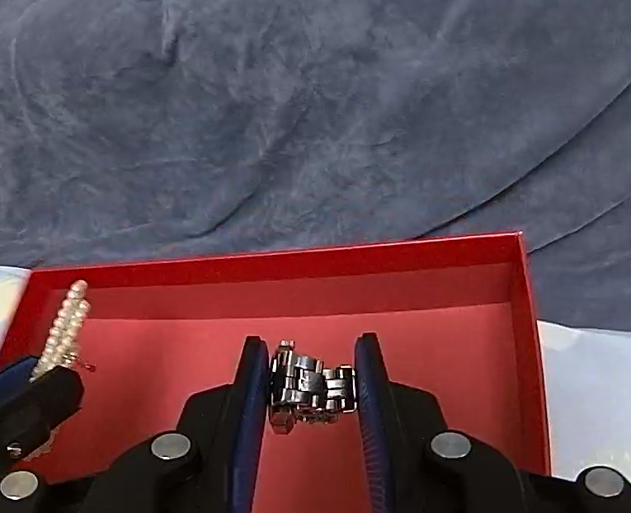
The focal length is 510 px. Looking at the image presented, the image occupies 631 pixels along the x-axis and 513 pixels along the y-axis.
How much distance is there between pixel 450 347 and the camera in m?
0.208

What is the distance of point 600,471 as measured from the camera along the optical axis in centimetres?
6.8

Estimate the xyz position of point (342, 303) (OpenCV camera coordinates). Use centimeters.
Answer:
(1.2, 2.0, 22.3)

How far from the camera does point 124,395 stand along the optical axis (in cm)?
23.7

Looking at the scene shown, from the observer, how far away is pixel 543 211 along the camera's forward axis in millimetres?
589

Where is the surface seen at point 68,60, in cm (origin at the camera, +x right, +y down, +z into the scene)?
(-38.3, -29.7, 67.6)

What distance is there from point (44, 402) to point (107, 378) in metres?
0.105

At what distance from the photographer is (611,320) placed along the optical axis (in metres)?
0.595

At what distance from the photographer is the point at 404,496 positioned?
0.073m

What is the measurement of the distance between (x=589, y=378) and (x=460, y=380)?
0.056 m

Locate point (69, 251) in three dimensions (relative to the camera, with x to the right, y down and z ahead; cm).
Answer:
(-49.1, -0.4, 93.6)

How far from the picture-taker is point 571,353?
194 millimetres

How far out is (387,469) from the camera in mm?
79

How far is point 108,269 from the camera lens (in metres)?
0.228

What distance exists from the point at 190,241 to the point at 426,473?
0.794 meters

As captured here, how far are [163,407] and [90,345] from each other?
65mm

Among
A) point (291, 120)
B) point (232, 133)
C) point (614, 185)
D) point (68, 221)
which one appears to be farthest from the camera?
point (68, 221)

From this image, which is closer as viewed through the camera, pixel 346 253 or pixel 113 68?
pixel 346 253

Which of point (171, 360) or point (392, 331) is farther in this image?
point (171, 360)

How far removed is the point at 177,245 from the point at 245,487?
31.54 inches

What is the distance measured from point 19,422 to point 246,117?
584mm

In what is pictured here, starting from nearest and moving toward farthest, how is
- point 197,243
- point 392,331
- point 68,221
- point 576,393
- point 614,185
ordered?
point 576,393
point 392,331
point 614,185
point 197,243
point 68,221

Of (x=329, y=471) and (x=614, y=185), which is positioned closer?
(x=329, y=471)
